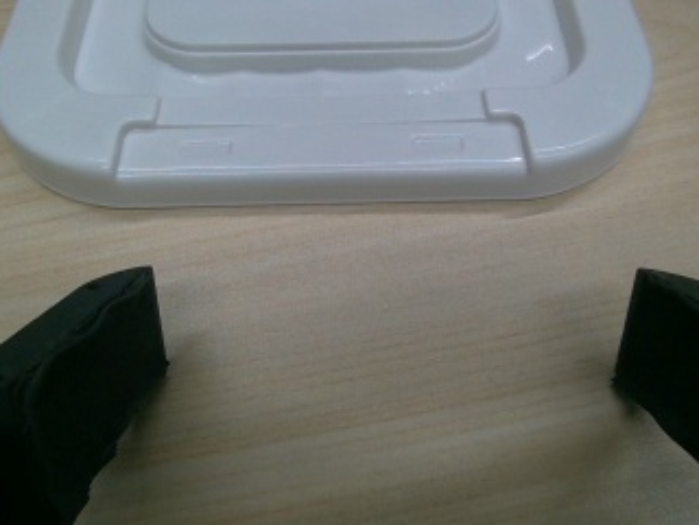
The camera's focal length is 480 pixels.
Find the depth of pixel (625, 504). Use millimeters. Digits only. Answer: 88
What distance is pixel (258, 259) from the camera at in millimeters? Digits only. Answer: 111
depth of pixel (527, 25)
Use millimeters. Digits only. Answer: 135
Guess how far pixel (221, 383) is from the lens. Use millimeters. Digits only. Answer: 98
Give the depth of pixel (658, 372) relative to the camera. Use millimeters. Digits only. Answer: 78
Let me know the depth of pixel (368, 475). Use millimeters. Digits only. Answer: 90
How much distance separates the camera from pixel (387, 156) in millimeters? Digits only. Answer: 109
